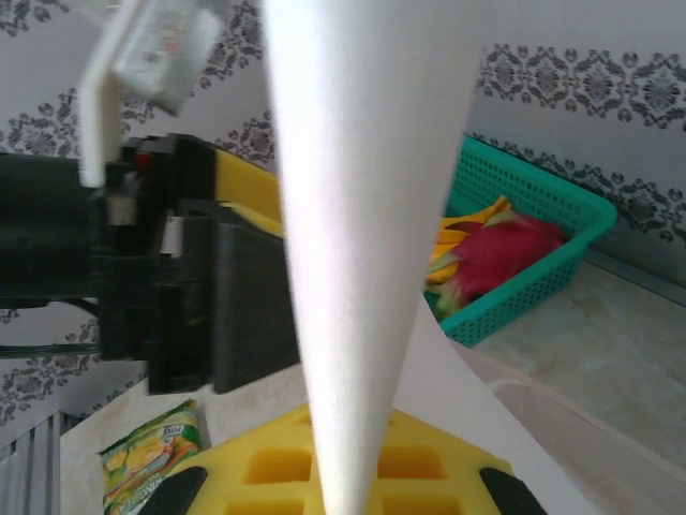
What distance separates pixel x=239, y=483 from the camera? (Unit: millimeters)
60
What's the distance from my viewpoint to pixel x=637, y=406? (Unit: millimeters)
389
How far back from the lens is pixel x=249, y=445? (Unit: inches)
2.8
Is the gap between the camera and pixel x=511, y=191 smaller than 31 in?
yes
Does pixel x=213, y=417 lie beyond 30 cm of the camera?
yes
